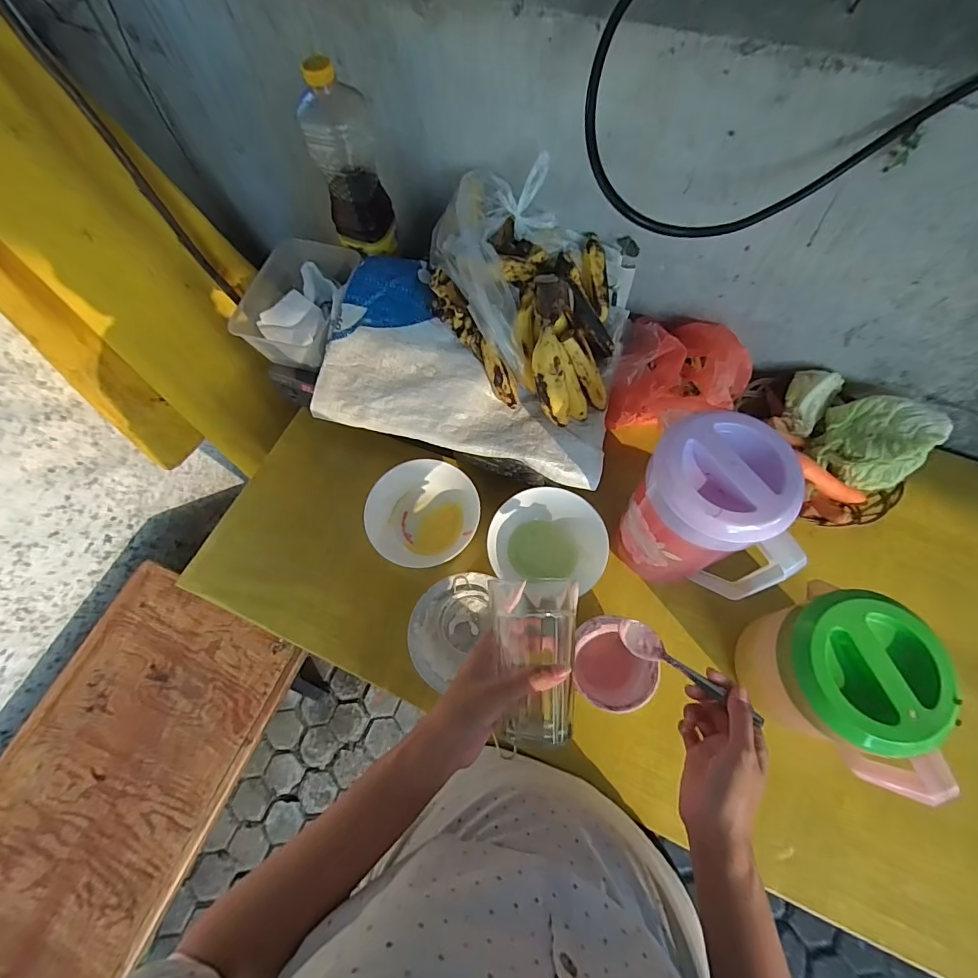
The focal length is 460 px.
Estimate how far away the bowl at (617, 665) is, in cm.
52.8
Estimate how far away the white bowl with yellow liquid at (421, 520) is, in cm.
61.3
